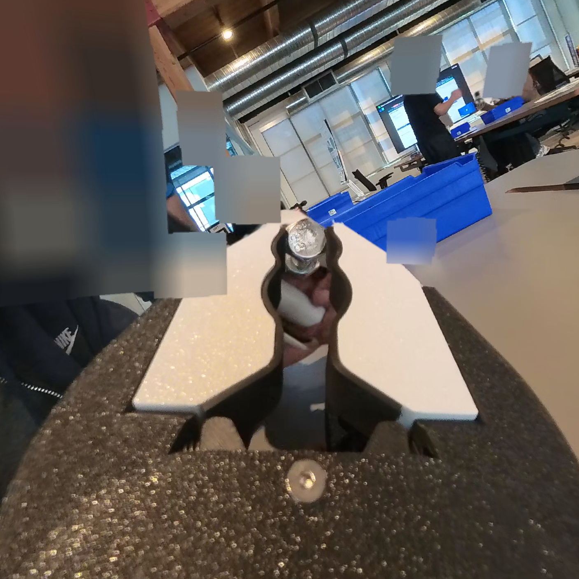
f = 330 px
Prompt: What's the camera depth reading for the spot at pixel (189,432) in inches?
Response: 2.6 in.

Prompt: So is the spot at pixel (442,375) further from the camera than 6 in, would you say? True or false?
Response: False.

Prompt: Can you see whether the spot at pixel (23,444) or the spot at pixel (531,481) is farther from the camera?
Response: The spot at pixel (23,444).

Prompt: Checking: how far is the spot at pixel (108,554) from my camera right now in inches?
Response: 1.9 in.

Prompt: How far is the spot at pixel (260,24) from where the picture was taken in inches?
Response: 163.2 in.

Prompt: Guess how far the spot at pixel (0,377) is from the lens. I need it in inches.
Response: 10.7 in.

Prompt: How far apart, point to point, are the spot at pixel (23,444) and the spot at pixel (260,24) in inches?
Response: 213.7 in.

